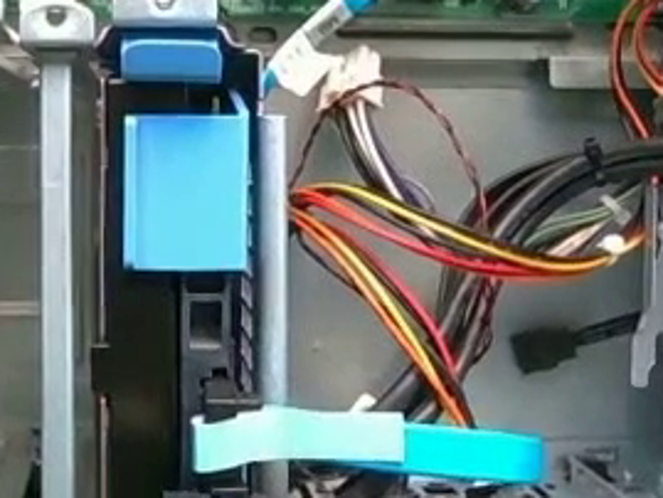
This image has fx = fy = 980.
> Farther one, the spot at pixel (412,230) or the spot at pixel (639,479)?
The spot at pixel (639,479) is further away.
> Is distance camera to the spot at pixel (316,267) smaller than 10cm? Yes or no?
No.
> please estimate depth for the spot at pixel (415,262)
31.7cm or so.
> Tell me the distance from the viewpoint to the spot at pixel (627,210).
Its depth is about 31.5cm.
> For this image, determine the depth of the spot at pixel (154,338).
About 16.6cm from the camera.
